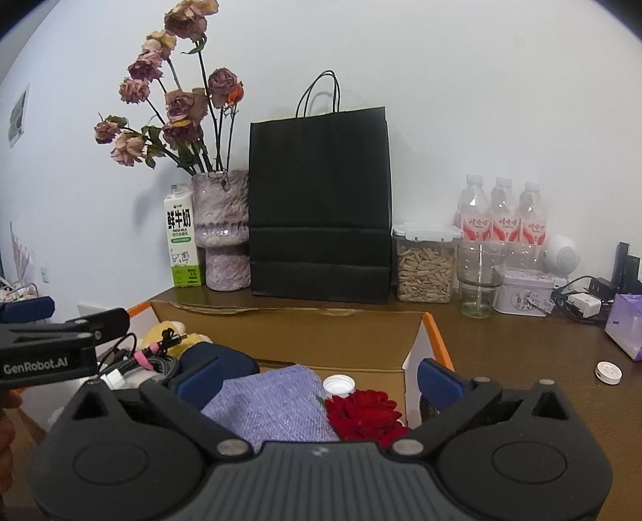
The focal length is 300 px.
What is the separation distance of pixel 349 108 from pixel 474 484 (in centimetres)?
62.0

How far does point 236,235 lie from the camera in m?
0.552

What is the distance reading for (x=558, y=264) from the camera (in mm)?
439

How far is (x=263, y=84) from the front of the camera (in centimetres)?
53.8

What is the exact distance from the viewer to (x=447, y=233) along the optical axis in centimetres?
44.3

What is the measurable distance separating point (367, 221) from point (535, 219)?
33.1 cm

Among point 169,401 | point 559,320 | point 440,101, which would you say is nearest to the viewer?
point 169,401

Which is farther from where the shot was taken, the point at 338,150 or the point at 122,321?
the point at 338,150

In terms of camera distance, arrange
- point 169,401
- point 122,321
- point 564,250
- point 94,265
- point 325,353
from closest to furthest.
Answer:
point 169,401 → point 122,321 → point 325,353 → point 564,250 → point 94,265

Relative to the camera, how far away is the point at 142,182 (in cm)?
70.7

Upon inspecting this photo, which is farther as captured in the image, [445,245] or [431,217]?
[431,217]

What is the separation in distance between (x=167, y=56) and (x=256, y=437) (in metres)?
0.635

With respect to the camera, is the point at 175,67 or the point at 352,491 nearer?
the point at 352,491

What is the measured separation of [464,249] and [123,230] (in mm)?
933

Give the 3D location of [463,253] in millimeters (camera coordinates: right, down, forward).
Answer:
(232, -59, 453)

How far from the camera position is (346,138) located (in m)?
0.441

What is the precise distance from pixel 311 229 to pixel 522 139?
46.2 centimetres

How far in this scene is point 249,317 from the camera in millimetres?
313

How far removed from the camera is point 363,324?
0.954 ft

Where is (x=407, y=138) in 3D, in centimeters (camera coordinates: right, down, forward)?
(16.3, -29.1, 50.9)

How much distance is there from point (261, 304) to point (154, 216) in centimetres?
48.2

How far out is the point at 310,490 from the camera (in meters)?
0.044

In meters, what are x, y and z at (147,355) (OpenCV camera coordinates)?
(-0.152, 0.057, 0.224)
